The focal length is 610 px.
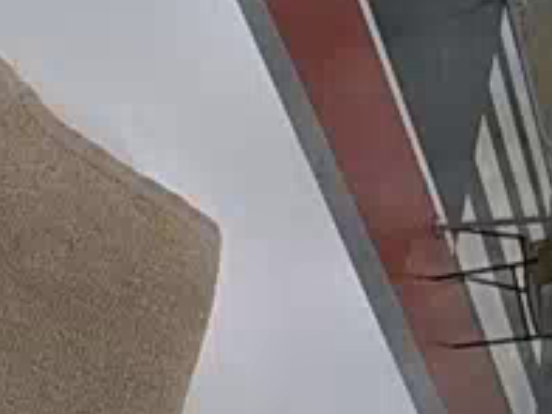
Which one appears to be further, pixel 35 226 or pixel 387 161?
pixel 387 161

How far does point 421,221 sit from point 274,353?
3.081 meters

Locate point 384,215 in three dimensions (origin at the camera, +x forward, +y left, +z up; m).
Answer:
(2.959, -0.486, -0.041)

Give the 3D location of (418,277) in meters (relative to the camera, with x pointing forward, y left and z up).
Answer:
(3.270, -0.703, -0.360)

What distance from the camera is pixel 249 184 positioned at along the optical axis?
0.411 m

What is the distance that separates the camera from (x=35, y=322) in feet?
0.794

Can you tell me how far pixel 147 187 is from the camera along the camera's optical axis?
0.304 metres

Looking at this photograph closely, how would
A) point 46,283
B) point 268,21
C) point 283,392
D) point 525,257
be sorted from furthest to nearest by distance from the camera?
point 525,257 > point 268,21 > point 283,392 > point 46,283

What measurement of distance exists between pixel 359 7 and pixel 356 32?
0.169 m

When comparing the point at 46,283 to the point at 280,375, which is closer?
the point at 46,283

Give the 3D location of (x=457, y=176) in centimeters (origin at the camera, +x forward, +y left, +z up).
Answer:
(418.0, -113.8, 19.7)

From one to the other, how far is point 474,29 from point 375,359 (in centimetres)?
505.2

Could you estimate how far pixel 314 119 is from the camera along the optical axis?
95.47 inches

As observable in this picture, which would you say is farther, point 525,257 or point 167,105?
point 525,257

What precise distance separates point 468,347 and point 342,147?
1.910 m

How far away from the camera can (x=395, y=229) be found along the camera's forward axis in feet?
10.033

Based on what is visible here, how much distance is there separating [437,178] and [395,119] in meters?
0.677

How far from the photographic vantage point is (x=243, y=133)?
0.410m

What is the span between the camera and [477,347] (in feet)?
13.371

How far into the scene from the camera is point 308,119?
94.13 inches

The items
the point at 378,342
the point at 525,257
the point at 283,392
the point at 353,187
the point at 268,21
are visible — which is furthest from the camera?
the point at 525,257

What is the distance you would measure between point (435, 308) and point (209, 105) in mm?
3251

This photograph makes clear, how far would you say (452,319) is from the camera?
369.5 centimetres
